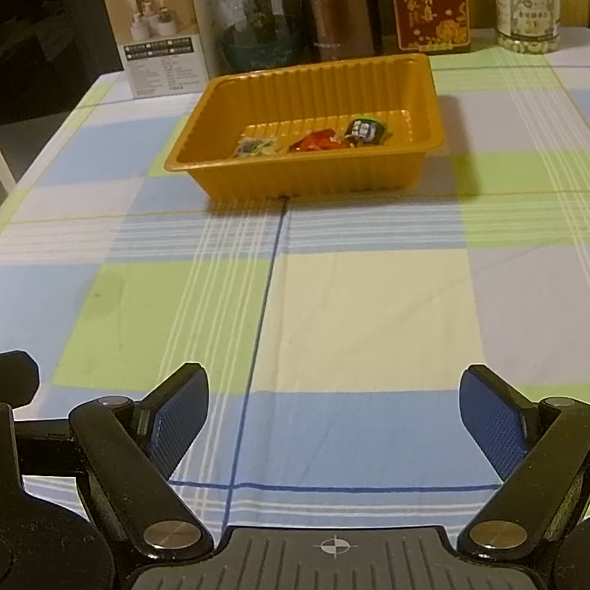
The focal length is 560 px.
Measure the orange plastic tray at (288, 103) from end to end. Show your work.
Actual span ≈ 27.3 cm
Edge pixels: (175, 140), (440, 118)
Span in the image = sqrt((440 - 175)^2 + (140 - 118)^2) = 266 px
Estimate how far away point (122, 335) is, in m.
0.450
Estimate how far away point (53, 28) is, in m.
0.912
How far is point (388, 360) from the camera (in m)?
0.400
